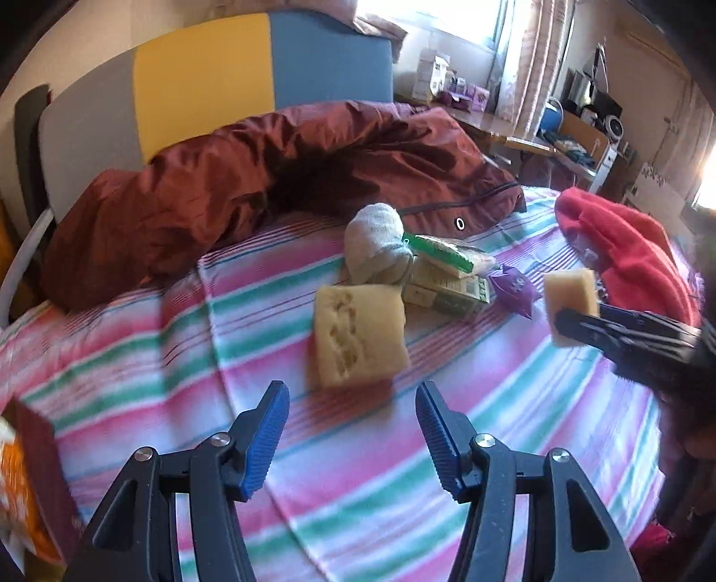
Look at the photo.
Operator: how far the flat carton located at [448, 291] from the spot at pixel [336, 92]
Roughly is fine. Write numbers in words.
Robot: seventy-two centimetres
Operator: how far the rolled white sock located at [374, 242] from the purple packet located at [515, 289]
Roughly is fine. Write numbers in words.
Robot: fourteen centimetres
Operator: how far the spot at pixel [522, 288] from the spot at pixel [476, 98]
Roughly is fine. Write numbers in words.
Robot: one hundred sixteen centimetres
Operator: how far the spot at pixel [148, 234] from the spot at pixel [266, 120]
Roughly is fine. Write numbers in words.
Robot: fifteen centimetres
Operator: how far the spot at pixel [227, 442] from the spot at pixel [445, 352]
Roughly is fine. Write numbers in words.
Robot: eighteen centimetres
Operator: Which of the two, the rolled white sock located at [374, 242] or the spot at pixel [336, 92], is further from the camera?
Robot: the spot at pixel [336, 92]
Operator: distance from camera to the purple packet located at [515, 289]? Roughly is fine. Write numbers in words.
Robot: twenty-two centimetres
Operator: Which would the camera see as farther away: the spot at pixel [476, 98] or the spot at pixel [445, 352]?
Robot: the spot at pixel [476, 98]
